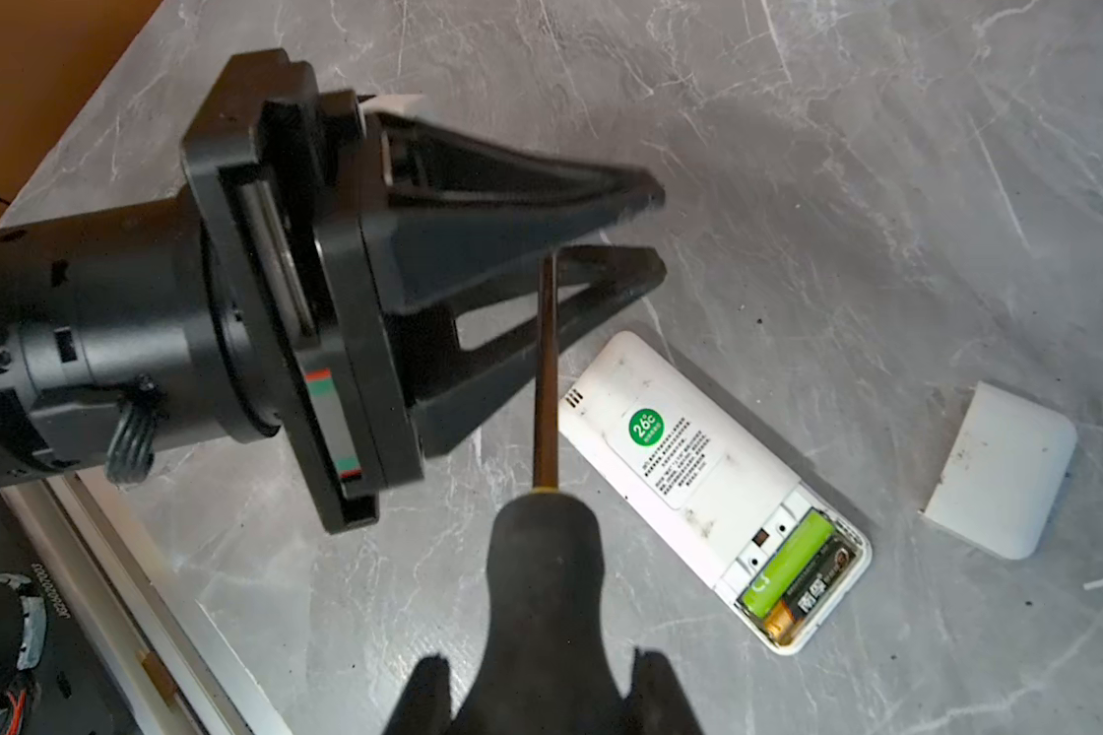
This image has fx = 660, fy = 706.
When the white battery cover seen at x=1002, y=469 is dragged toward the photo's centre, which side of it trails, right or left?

right

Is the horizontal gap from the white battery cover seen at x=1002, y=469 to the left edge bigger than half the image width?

yes

